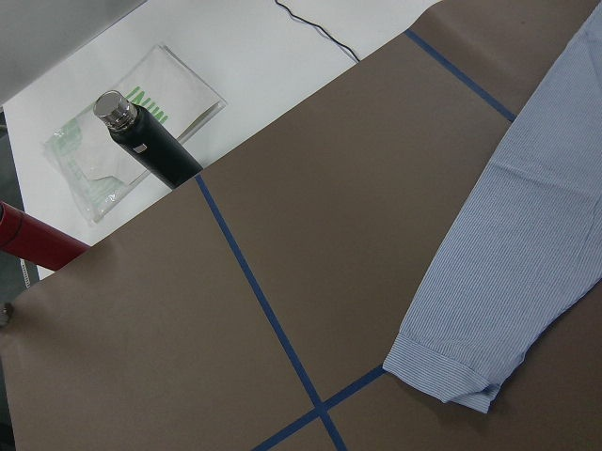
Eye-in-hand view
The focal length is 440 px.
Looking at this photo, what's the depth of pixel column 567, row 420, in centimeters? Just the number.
42.1
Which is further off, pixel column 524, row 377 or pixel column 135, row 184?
pixel column 135, row 184
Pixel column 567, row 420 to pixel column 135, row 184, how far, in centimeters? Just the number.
78.0
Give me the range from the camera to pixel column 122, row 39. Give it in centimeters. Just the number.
108.9
